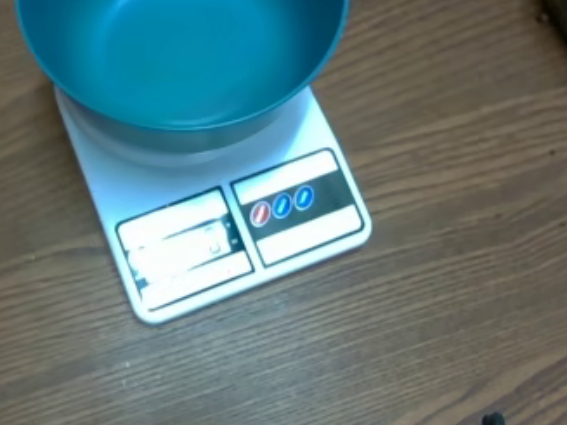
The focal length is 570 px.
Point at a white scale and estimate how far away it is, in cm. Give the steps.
Position in the image: (226, 217)
Edge pixels: (98, 211), (329, 125)
Apparent size = √((329 − 98)² + (211 − 125)²) = 246 px
True size ≈ 15.1 cm
Distance from the camera = focal length × true size / apparent size = 570 × 15.1 / 246 = 35.0 cm
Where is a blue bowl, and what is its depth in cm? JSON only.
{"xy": [184, 32], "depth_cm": 34.6}
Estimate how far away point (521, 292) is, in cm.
34.7
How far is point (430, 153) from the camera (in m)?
0.37
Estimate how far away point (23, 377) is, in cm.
32.6
